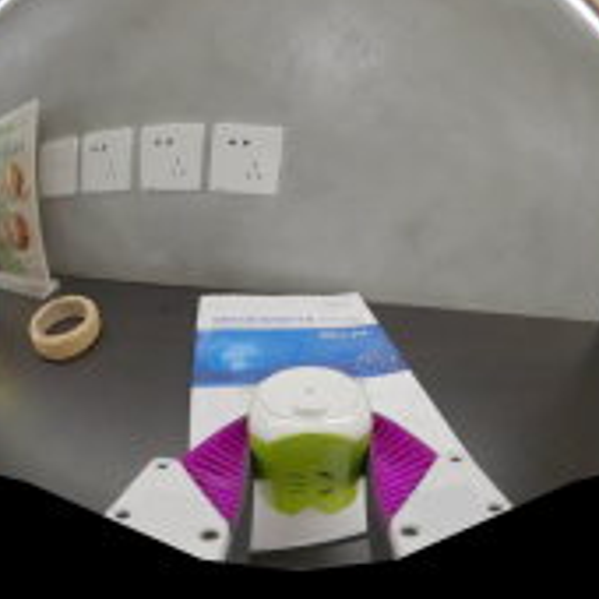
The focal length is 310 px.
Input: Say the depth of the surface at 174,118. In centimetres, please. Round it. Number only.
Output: 32
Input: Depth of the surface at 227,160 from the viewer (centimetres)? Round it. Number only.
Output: 35
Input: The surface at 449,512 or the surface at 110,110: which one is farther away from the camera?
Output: surface at 110,110
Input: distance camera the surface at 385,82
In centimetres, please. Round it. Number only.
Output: 31
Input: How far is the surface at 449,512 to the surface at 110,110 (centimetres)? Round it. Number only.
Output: 50
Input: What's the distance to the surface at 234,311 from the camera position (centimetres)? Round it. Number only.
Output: 36
